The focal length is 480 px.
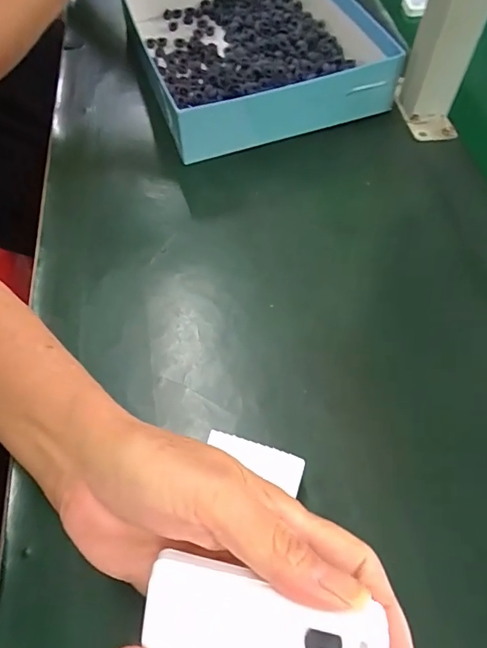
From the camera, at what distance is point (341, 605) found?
6.83 inches

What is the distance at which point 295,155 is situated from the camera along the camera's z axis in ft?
1.486

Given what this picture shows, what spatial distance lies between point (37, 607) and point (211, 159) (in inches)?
14.78

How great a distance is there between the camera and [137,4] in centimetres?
55.6

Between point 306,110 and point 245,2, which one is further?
point 245,2

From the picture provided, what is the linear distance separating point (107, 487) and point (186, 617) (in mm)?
56

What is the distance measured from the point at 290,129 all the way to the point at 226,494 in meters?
0.375

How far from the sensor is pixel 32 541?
0.282 meters

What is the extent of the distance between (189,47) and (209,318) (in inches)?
13.03

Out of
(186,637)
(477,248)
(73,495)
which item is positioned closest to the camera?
(186,637)

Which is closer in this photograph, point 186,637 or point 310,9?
point 186,637

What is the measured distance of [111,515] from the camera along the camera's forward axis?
19.7 cm

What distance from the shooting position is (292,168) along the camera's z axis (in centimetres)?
44.2

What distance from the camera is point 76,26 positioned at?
0.614 meters

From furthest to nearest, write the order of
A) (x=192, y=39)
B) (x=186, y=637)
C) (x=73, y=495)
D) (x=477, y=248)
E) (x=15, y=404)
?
(x=192, y=39)
(x=477, y=248)
(x=15, y=404)
(x=73, y=495)
(x=186, y=637)

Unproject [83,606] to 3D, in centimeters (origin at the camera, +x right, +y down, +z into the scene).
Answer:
(-9.1, 15.9, 27.3)

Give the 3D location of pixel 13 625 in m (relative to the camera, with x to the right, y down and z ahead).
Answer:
(-0.126, 0.163, 0.261)

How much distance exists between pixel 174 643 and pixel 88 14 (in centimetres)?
69.8

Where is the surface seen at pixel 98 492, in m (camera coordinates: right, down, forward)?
(-0.060, 0.068, 0.196)

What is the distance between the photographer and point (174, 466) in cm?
18.7

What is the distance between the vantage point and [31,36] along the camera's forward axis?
0.410 meters

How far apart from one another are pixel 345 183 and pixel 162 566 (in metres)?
0.363

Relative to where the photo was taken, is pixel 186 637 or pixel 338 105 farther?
pixel 338 105
